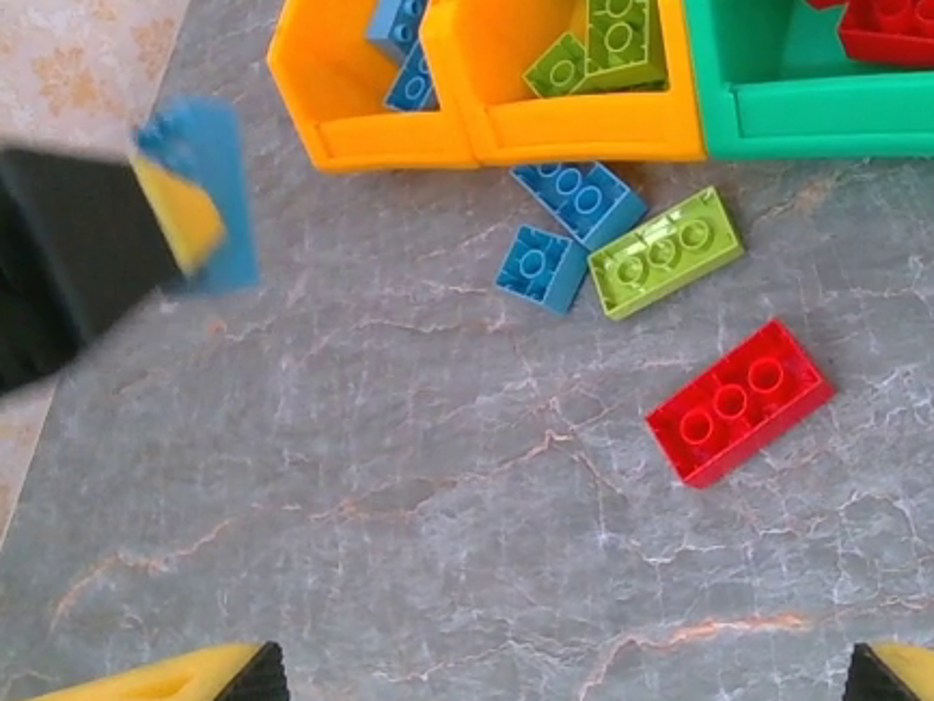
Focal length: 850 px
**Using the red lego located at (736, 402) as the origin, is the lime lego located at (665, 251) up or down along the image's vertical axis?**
up

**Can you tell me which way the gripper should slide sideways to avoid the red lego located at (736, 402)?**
left

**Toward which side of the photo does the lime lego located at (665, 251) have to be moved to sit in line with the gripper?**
left

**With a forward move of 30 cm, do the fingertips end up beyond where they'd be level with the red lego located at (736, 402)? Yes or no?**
Yes.

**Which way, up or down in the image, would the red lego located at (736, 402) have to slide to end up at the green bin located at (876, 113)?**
up

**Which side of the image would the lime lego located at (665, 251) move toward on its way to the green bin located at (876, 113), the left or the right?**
right

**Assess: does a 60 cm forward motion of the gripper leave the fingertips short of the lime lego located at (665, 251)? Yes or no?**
No.

